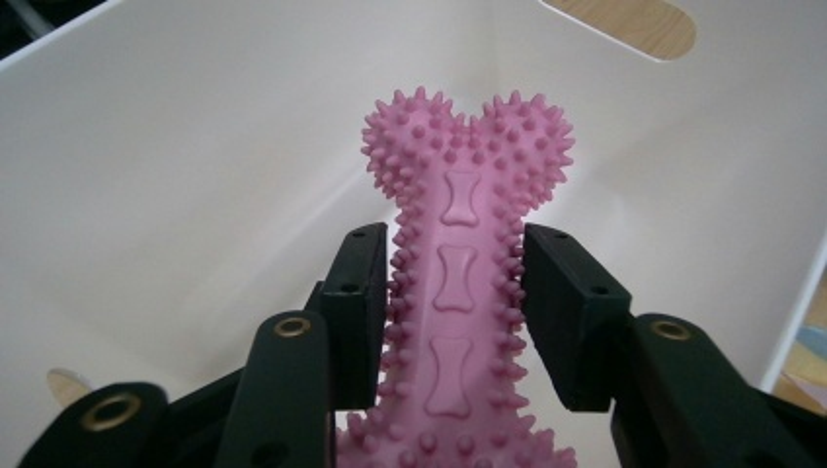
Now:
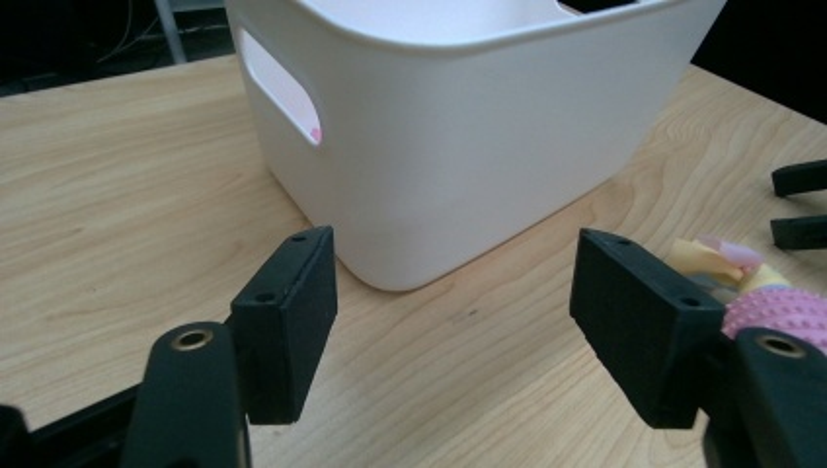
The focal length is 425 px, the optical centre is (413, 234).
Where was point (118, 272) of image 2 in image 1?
out of view
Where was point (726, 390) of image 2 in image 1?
on the gripper
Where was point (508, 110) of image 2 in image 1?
out of view
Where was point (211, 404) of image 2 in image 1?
on the gripper
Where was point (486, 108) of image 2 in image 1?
out of view
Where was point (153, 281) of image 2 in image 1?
out of view
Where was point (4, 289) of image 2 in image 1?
out of view
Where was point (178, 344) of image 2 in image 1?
on the gripper
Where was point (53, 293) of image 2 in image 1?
out of view
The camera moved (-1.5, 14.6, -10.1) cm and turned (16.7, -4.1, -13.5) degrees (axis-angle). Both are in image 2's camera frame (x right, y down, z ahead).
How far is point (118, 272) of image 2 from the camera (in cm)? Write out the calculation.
Match in image 1: out of view, so can't triangulate
Estimated depth: about 23.4 cm
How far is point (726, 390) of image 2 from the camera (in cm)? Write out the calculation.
Match in image 1: it moves with the camera, so can't triangulate
Estimated depth: about 6.4 cm
